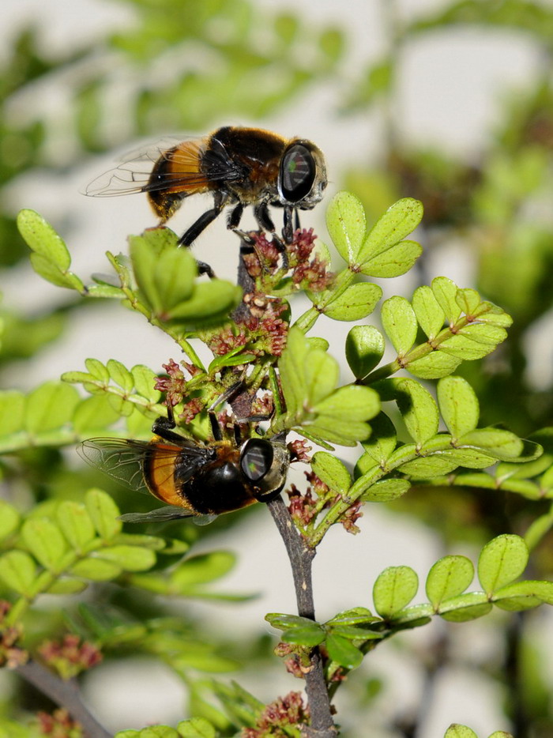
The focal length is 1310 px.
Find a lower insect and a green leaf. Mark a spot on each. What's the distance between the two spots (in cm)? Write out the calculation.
Lower insect: at (193, 470), depth ≈ 9.8 cm
Green leaf: at (346, 224), depth ≈ 8.6 cm
Offset across the image ≈ 2.0 cm
Depth offset = 9.8 - 8.6 = 1.2 cm
Total distance = sqrt(offset across the image^2 + depth offset^2) = sqrt(2.0^2 + 1.2^2) = 2.3 cm
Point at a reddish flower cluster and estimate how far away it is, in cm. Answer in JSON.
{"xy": [295, 259], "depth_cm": 8.8}
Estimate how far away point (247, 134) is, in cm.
11.6
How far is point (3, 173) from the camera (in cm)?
14.3
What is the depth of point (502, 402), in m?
0.123
